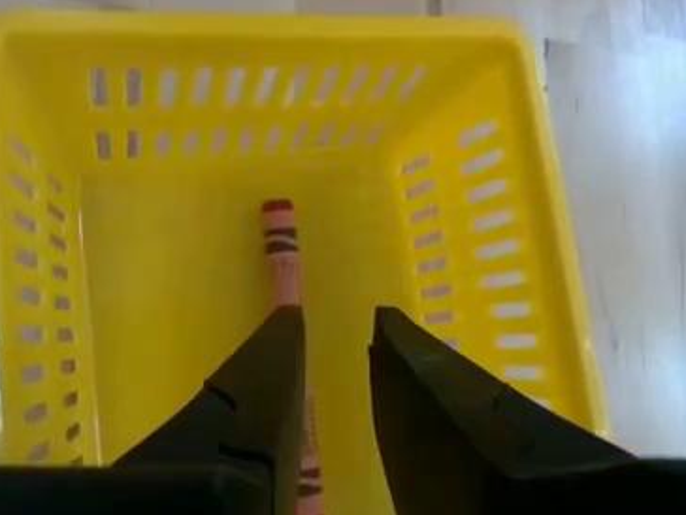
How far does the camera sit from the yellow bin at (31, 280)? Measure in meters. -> about 0.106 meters
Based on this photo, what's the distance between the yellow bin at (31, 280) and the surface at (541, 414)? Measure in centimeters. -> about 8.7 centimeters
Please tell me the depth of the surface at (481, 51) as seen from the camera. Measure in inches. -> about 5.4 inches
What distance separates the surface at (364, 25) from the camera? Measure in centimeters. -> about 12.3 centimeters
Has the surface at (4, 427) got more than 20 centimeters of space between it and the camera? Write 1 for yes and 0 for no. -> 0
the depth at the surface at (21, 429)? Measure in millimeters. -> about 97 millimeters
